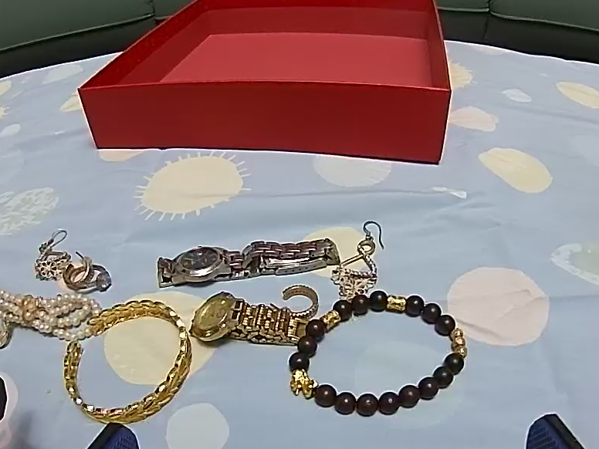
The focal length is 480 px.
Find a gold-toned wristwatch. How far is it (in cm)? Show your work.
Pixel: (222, 315)
Endpoints: (194, 315), (313, 315)
Size in pixels = 313 - 194 = 119 px
Physical size ~ 5.1 cm
Distance = focal length * physical size / size in pixels = 480 * 5.1 / 119 = 20.6 cm
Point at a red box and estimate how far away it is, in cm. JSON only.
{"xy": [381, 86], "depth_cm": 24.5}
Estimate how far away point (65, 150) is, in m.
0.310
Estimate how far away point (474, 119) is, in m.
0.315
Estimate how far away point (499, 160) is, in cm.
28.1
